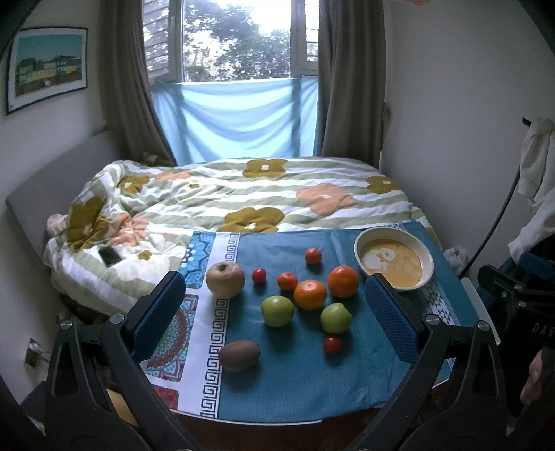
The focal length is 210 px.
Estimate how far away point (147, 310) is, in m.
0.071
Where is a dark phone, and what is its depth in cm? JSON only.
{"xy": [108, 256], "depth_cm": 68.4}
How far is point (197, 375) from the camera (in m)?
0.241
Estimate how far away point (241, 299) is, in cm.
37.4
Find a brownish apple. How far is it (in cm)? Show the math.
Pixel: (224, 276)
Edges: (205, 280), (245, 280)
Apparent size = 245 - 205 = 40 px
Real size ≈ 7.1 cm
Depth = focal length * real size / apparent size = 210 * 7.1 / 40 = 37.3 cm
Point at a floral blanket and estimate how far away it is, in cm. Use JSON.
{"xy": [145, 212], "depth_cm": 96.0}
